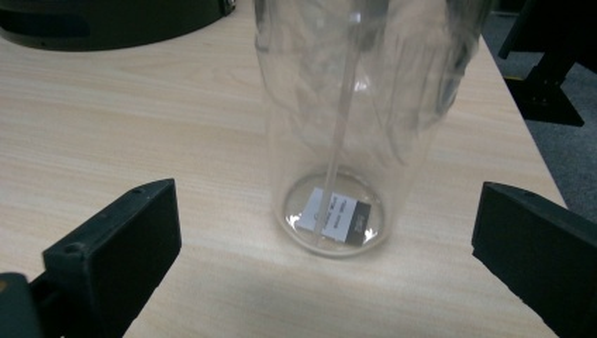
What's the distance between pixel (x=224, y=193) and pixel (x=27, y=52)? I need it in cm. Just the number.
25.0
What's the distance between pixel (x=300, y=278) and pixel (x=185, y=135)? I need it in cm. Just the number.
11.4
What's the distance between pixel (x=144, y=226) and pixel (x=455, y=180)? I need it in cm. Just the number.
15.3
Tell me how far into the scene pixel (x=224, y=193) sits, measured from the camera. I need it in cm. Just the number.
15.7
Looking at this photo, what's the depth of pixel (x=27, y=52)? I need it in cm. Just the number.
26.3
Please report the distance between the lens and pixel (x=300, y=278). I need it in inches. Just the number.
5.0
